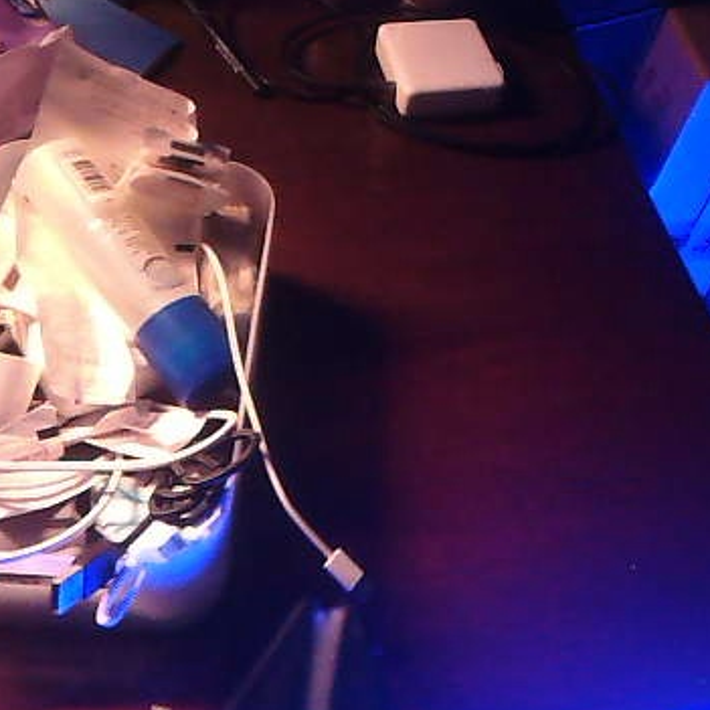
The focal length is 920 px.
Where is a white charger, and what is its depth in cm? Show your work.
Location: (439, 67)
Edge pixels: (380, 73), (499, 65)
Size in the image = √((499 − 380)² + (73 − 65)²) = 119 px
Actual size ≈ 8.8 cm
Distance = focal length × actual size ÷ size in the image = 920 × 8.8 ÷ 119 = 68.0 cm
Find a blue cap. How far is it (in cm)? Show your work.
Location: (181, 342)
Edge pixels: (163, 309), (215, 391)
Size in the image = √((215 − 163)² + (391 − 309)²) = 97 px
Actual size ≈ 4.6 cm
Distance = focal length × actual size ÷ size in the image = 920 × 4.6 ÷ 97 = 43.6 cm
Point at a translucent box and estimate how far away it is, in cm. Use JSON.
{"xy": [187, 569], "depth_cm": 37.3}
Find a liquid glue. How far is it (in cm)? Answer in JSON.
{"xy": [98, 253], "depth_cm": 44.5}
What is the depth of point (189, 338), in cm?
43.1
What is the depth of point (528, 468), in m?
0.502
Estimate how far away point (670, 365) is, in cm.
56.1
